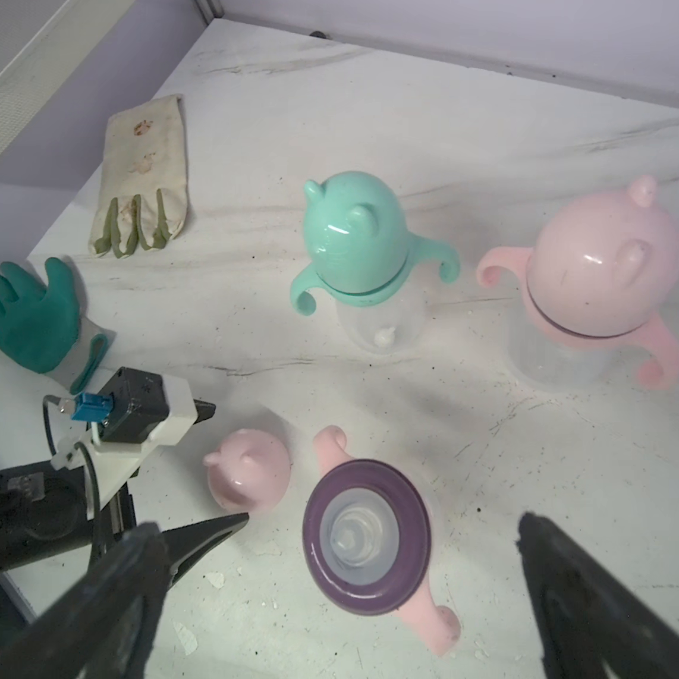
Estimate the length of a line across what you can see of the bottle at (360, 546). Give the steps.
True size ≈ 6.6 cm
Edges: (306, 562), (432, 527)
Size in the image = √((432 - 306)² + (562 - 527)²) = 131 px
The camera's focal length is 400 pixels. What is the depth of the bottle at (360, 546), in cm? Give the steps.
Depth = focal length × true size / size in the image = 400 × 6.6 / 131 = 20.2 cm
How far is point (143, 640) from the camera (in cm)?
8.6
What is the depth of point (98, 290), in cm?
50.6
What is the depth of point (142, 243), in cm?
50.3
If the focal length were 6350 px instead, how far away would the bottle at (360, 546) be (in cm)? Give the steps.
Depth = focal length × true size / size in the image = 6350 × 6.6 / 131 = 319.9 cm
